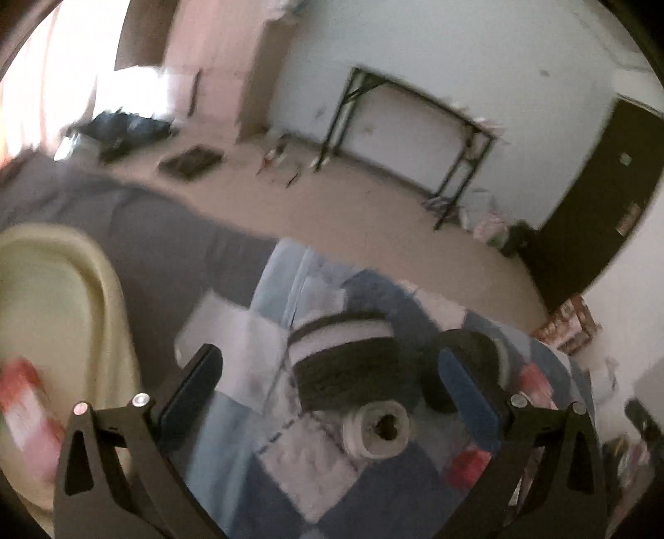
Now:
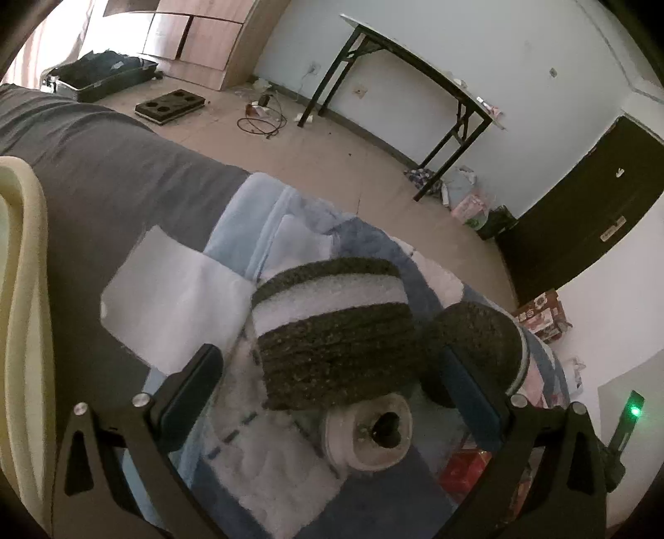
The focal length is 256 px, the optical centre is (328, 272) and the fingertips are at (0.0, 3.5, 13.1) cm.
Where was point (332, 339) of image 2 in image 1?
[337, 362]
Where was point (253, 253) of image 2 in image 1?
[286, 308]
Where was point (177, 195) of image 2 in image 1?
[222, 264]
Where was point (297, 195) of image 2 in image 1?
[315, 258]
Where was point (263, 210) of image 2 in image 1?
[290, 274]
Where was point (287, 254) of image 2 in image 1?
[312, 305]
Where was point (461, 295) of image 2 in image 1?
[462, 321]
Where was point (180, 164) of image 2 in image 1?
[219, 238]
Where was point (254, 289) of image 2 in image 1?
[288, 334]
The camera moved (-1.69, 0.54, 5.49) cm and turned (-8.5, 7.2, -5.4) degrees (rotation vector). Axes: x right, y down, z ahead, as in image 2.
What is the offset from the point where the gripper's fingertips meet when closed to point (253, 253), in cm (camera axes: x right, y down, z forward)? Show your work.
Same point in image 1: (286, 308)
Lens distortion: small
Without the rotation = (286, 308) rotated by (8.5, -7.2, 5.4) degrees = (251, 265)
Parallax in y = 265 - 253 = 12 px
Pixels from centre = 265 - 272 = -7 px
Depth = (focal length * move down - pixels from centre * move ahead) / parallax = (256 * 0.54 - (-7) * 5.49) / 12 = (138.24 - (-38.43)) / 12 = 176.67 / 12 = 14.7 cm
Right of the camera = (x - centre x) * depth / focal length = (253 - 328) * 14.7 / 256 = -4.3 cm
Down from the camera = (y - centre y) * depth / focal length = (253 - 272) * 14.7 / 256 = -1.1 cm
From the fingertips = (right, down, depth) - fingertips = (-4.3, -1.1, 14.7) - (0.0, 3.5, 13.1) = (-4.3, -4.6, 1.6) cm
Between the fingers? no
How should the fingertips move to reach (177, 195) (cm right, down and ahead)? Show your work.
Same point in image 1: (222, 264)
Lens distortion: too large to triangulate
Estimated depth: about 15.2 cm
Right of the camera: about -10.7 cm
Down from the camera: about -5.5 cm
From the fingertips = (right, down, depth) - fingertips = (-10.7, -5.5, 15.2) - (0.0, 3.5, 13.1) = (-10.7, -9.0, 2.1) cm
Between the fingers? no
